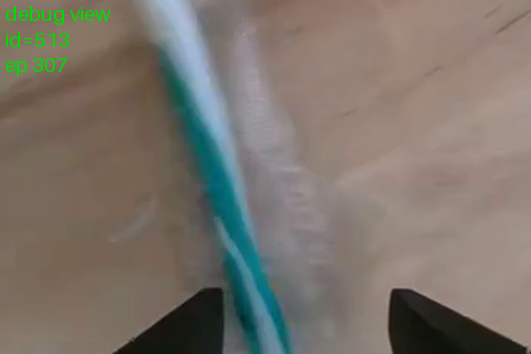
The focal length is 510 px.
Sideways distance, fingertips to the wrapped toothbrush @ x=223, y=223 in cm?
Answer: 1.9 left
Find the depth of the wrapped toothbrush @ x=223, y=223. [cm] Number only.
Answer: 11.1
